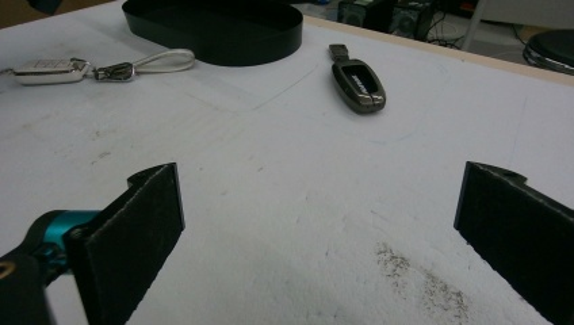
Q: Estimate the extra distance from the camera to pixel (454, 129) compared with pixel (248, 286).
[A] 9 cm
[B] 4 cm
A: [A]
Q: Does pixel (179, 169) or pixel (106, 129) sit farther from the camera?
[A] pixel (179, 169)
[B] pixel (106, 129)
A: [B]
